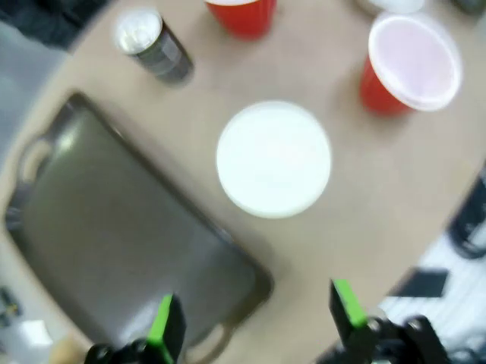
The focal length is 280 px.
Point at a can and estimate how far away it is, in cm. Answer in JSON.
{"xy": [153, 48], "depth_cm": 23.3}
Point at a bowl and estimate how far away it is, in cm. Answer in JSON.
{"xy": [272, 158], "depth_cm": 25.8}
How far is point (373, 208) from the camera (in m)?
0.29
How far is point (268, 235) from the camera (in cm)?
31.4
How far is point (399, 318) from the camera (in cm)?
45.4
